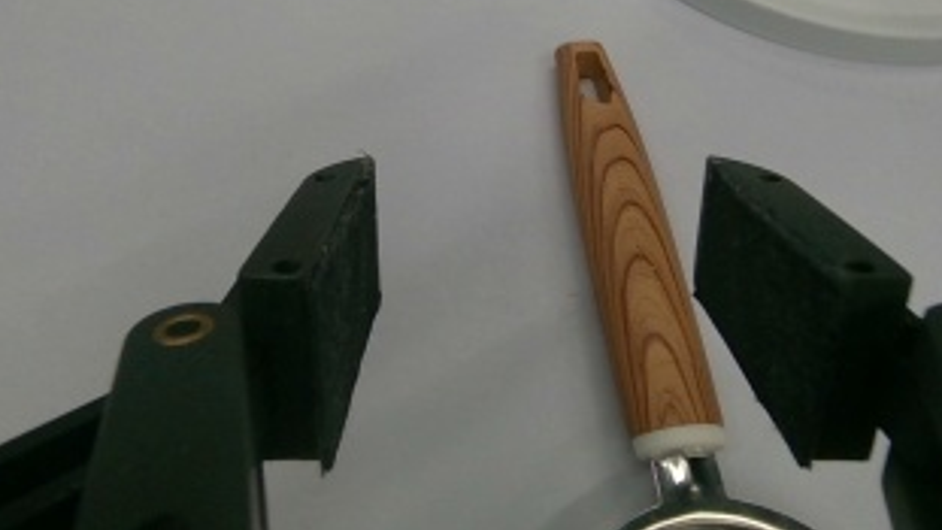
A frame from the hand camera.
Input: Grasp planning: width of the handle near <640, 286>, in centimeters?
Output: 2.0 centimeters.
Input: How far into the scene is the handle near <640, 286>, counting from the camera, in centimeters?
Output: 15.0 centimeters.
